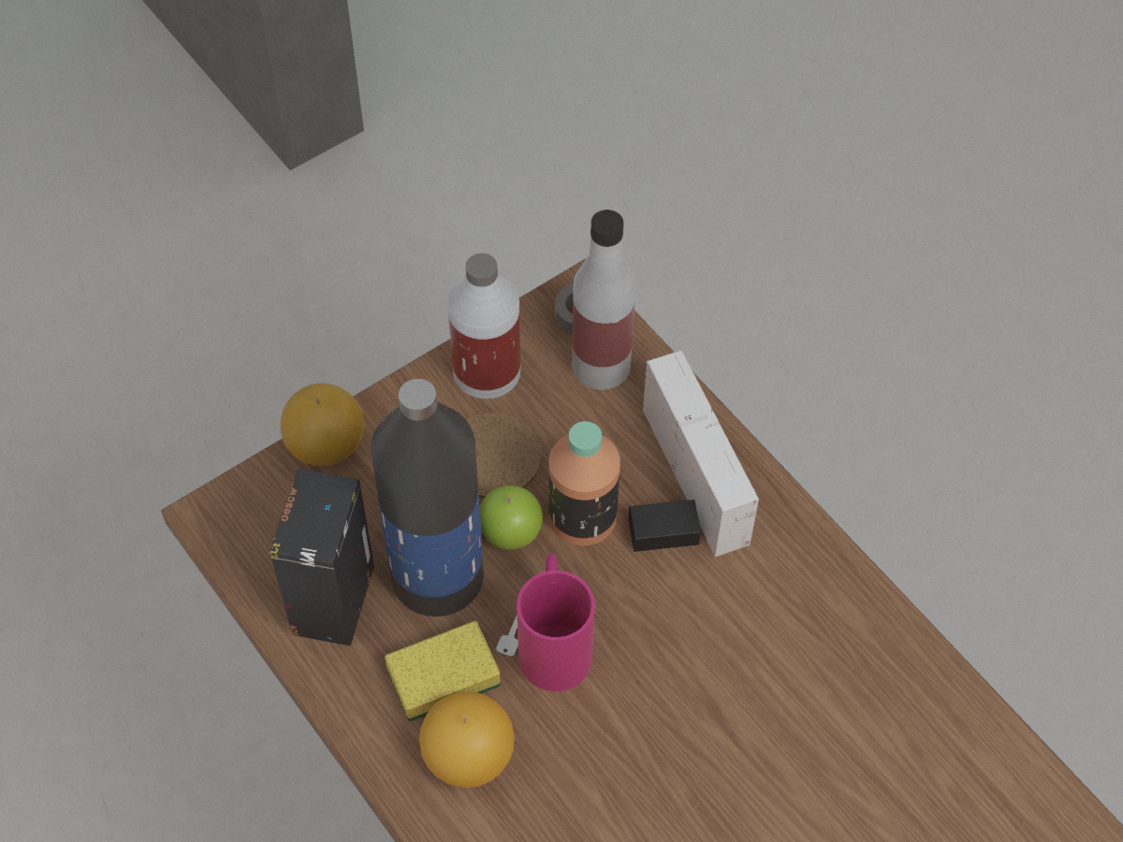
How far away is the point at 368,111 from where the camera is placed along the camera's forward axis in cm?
305.3

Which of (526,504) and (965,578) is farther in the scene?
(965,578)

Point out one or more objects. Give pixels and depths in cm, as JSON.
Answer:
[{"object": "bottle", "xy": [429, 502], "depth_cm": 151.7}]

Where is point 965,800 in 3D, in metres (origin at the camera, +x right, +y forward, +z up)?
(0.357, 1.601, -0.335)

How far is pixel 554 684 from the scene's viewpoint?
164.2 cm

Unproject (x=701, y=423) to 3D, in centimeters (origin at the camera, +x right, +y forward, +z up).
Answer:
(13.2, 170.7, -0.2)

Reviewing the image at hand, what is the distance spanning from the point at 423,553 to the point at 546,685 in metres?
0.173

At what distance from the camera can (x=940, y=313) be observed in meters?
2.833

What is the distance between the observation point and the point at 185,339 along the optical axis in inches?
110.18

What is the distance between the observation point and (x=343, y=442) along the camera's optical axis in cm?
173.7

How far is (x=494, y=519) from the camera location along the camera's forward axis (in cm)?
169.4

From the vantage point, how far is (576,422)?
181.2 cm

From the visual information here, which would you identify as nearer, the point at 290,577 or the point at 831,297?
the point at 290,577

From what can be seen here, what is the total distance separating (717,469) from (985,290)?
4.311 feet

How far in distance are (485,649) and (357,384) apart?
1.165 metres

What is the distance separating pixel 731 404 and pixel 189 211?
0.936 meters

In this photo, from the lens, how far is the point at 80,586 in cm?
256.7

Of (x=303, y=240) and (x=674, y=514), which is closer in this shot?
(x=674, y=514)
